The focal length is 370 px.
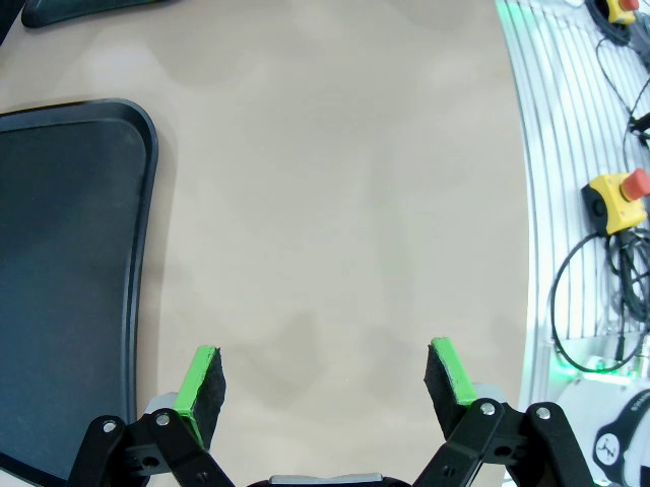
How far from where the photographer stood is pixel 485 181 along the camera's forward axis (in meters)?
0.284

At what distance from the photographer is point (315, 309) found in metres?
0.261

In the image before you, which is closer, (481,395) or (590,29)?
(481,395)

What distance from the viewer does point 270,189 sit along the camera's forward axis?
0.888 ft

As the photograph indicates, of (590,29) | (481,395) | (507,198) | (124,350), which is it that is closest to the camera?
(481,395)

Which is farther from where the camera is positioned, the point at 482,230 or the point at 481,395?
the point at 482,230

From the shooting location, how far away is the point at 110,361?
24.0 centimetres

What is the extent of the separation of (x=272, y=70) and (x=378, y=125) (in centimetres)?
10.2

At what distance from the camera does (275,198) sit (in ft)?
0.885

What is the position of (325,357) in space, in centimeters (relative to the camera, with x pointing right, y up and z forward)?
(0.1, -7.7, 25.6)

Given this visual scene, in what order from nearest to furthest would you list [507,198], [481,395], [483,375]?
1. [481,395]
2. [483,375]
3. [507,198]

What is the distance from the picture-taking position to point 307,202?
27.1 centimetres

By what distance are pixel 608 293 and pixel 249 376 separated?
508 mm

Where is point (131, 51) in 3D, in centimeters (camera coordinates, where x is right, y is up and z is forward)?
(-18.3, 19.0, 28.1)

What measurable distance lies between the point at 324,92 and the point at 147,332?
0.772 feet

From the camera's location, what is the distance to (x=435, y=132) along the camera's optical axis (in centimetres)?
28.7

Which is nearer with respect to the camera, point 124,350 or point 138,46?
point 124,350

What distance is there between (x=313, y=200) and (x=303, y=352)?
11.2cm

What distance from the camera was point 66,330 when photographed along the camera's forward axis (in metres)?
0.240

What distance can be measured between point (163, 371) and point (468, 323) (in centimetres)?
23.5

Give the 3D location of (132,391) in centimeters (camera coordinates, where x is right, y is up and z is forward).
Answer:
(-14.3, -10.5, 23.5)

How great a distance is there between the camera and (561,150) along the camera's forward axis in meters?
0.454

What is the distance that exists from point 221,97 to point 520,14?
56.0cm
